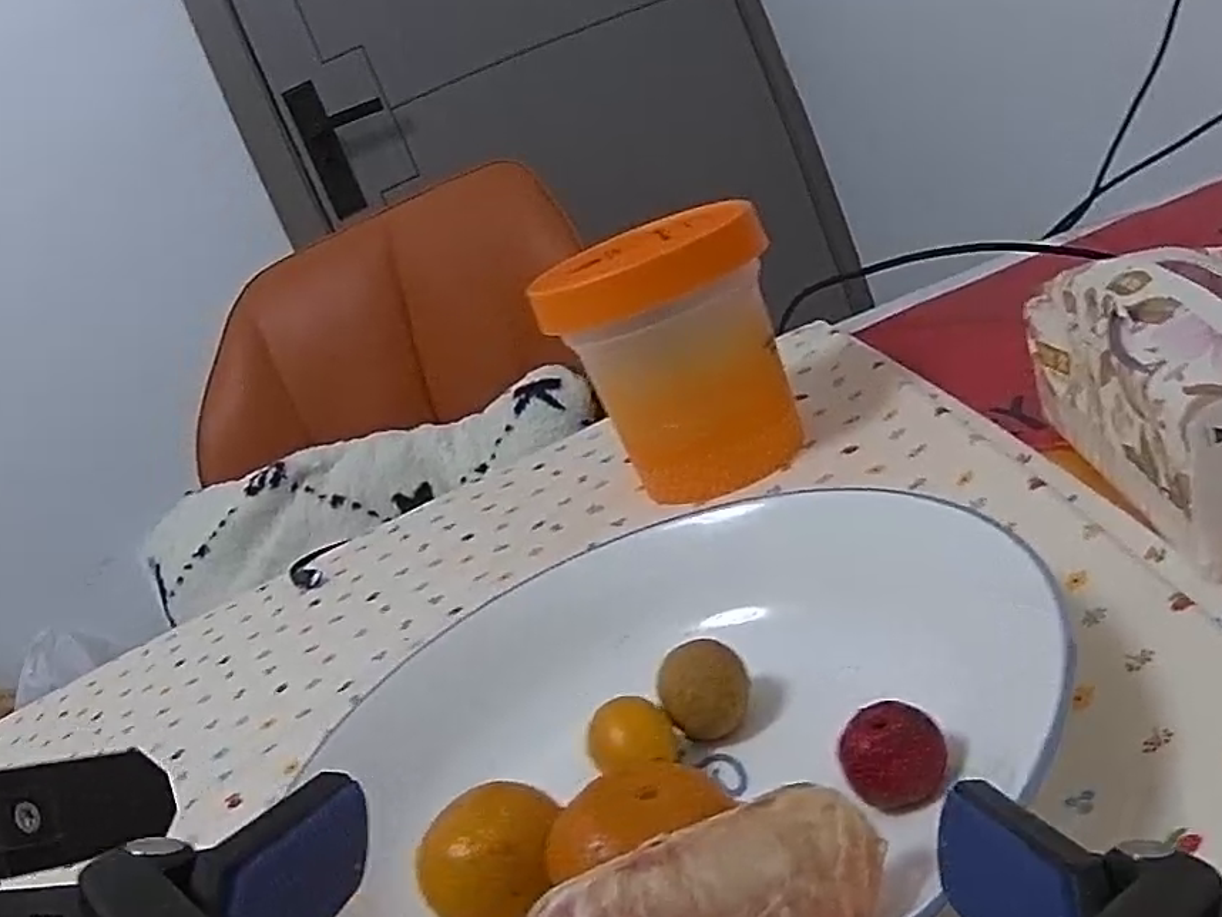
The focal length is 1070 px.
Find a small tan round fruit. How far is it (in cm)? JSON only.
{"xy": [700, 685], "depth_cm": 26.9}
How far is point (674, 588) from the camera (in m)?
0.320
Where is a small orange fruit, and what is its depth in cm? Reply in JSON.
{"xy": [477, 857], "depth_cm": 22.2}
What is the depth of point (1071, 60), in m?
0.952
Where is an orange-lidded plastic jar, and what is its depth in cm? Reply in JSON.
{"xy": [660, 312], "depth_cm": 40.0}
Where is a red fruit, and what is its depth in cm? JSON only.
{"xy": [889, 749], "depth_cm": 22.0}
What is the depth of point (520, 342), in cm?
94.1
